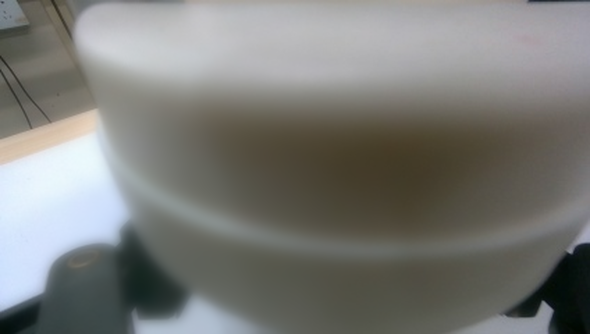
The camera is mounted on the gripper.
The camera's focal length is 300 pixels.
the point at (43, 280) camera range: 14.4 cm.
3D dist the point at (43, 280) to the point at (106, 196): 5.6 cm.
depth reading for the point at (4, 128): 103.6 cm.
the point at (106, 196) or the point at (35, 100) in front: The point at (106, 196).
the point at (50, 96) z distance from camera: 109.5 cm.
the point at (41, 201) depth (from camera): 18.7 cm.
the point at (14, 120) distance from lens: 104.3 cm.
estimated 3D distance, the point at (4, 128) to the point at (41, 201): 120.7 cm.
